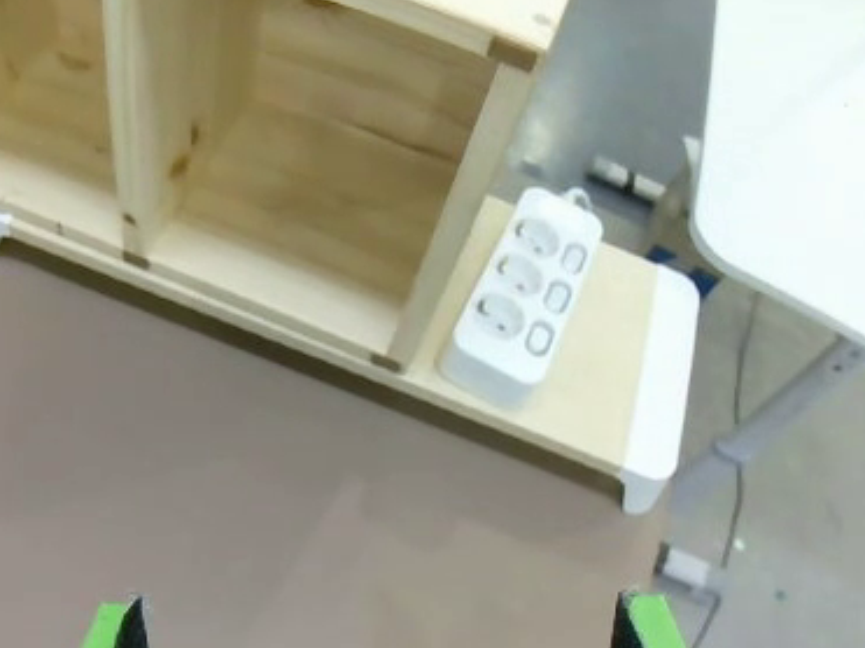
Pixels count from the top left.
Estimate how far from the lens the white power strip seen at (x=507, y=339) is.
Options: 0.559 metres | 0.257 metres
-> 0.559 metres
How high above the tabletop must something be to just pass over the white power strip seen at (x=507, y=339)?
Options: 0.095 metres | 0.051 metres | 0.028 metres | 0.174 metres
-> 0.095 metres
